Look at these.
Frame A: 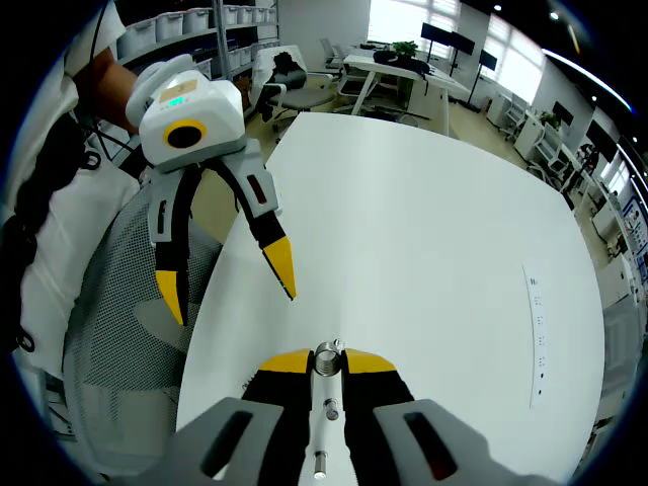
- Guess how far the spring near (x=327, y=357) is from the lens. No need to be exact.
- ~112 mm.
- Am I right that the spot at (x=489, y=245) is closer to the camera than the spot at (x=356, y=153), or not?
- Yes.
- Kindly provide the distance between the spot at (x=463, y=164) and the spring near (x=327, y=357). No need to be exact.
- ~596 mm.
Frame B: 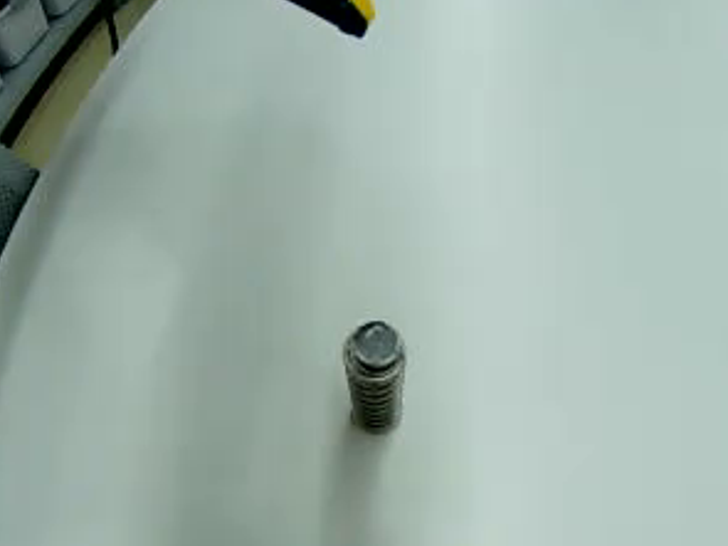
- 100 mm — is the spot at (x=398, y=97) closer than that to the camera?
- No.
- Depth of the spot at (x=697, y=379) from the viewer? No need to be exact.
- ~181 mm.
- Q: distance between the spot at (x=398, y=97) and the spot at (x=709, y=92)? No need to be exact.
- ~220 mm.
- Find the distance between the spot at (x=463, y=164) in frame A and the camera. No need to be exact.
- ~468 mm.
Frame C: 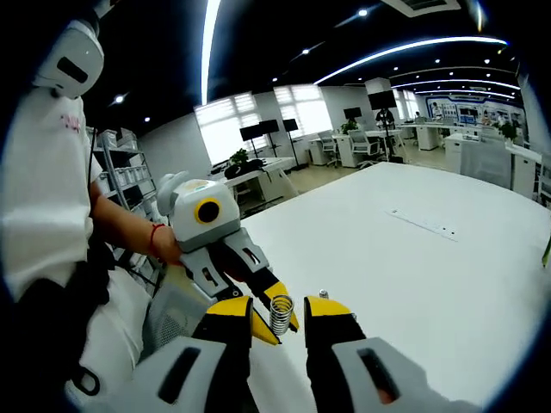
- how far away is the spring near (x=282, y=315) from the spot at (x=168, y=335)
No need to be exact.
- ~266 mm.
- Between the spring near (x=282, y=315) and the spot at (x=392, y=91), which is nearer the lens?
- The spring near (x=282, y=315).
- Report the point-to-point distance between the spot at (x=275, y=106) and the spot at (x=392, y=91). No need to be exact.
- ~3183 mm.
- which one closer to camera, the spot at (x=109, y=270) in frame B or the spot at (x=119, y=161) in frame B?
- The spot at (x=109, y=270) in frame B.
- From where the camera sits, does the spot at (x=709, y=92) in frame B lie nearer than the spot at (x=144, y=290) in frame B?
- No.
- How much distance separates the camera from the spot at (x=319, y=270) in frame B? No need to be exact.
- ~209 mm.
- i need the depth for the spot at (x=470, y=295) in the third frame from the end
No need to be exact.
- ~284 mm.
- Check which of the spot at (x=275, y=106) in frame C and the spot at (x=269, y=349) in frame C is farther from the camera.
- The spot at (x=275, y=106) in frame C.
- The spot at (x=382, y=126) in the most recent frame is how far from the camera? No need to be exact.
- ~3447 mm.
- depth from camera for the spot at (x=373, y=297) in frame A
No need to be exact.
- ~284 mm.
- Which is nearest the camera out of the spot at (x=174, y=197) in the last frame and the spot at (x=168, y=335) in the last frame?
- The spot at (x=174, y=197) in the last frame.
